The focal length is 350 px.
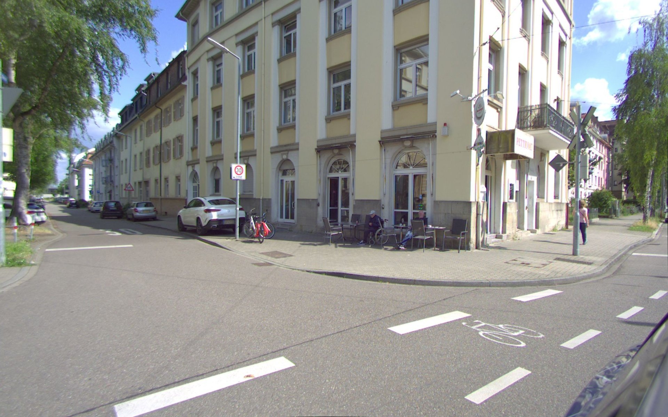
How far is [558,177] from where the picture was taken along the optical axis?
66.8 feet

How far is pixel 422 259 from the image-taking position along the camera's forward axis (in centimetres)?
935

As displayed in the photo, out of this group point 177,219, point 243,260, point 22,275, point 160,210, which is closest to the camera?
point 22,275

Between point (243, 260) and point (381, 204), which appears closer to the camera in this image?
point (243, 260)

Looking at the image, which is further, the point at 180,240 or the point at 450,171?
the point at 180,240

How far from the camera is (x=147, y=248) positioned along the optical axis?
1137 centimetres

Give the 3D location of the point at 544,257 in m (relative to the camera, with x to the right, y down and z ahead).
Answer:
(6.13, 1.46, 9.86)

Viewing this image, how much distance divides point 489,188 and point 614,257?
14.6 ft

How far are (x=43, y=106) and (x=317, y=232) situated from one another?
12535mm

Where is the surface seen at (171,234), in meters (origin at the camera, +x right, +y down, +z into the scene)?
(-7.74, 1.38, 16.89)

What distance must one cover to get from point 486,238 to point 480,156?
9.03 feet

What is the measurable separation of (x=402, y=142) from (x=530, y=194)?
7106mm

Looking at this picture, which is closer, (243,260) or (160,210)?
(243,260)

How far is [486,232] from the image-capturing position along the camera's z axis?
1194 centimetres

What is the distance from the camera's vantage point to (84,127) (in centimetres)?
1480

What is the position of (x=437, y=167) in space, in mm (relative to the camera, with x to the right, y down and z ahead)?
(3776, -1253, 12127)

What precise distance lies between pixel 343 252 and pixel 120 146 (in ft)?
159

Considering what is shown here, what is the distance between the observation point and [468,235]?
11250 mm

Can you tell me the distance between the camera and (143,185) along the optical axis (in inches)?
1479

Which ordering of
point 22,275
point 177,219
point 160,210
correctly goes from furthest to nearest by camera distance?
1. point 160,210
2. point 177,219
3. point 22,275

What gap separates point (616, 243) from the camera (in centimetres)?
1373

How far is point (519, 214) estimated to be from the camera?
51.4 ft

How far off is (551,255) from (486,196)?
269 cm
